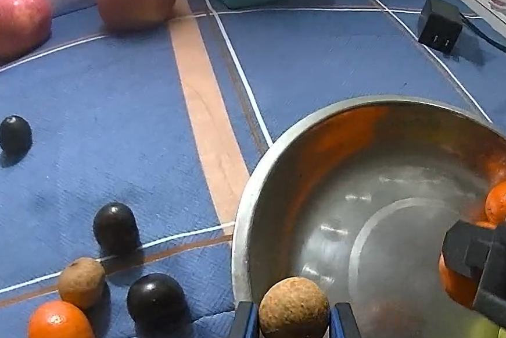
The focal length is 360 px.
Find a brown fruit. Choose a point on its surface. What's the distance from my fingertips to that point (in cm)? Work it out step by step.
Where the fingertips would meet: at (288, 310), depth: about 13.1 cm
Brown fruit: at (294, 314), depth: about 11.0 cm
Forward = object depth - fingertip depth = 11.0 - 13.1 = -2.1 cm
Right of the fingertips: about 0.2 cm
Down from the fingertips: about -0.4 cm
Distance = sqrt(forward^2 + right^2 + down^2) = sqrt((-2.1)^2 + 0.2^2 + (-0.4)^2) = 2.1 cm
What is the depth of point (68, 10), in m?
0.29
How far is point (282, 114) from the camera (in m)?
0.23
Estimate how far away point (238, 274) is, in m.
0.14
